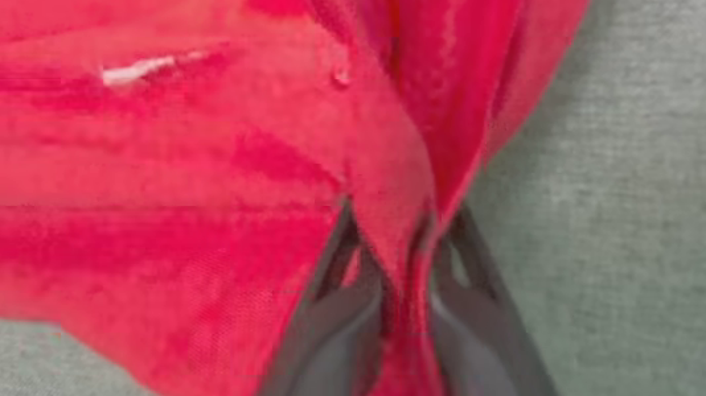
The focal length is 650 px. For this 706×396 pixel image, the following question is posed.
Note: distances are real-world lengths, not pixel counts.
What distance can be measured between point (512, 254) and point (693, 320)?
0.032m

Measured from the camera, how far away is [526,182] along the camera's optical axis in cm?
11.3

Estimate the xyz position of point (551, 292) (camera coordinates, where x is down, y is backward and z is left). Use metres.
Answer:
(0.017, -0.113, -0.035)

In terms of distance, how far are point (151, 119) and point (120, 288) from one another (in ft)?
0.125

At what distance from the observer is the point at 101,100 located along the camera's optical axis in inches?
5.81

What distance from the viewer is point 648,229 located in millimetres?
107

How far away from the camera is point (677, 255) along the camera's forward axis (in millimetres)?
105

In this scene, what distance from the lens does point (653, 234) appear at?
0.106 meters

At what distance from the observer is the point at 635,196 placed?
0.352 feet

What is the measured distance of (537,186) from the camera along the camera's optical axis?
0.369 ft

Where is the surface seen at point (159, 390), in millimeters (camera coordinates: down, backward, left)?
(41, -142, 41)

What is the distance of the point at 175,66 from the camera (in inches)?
5.48

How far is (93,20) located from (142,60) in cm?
2.0

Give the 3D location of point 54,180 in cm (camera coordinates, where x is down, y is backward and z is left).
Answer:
(-0.4, -15.4, 6.9)

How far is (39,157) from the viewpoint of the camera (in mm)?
154
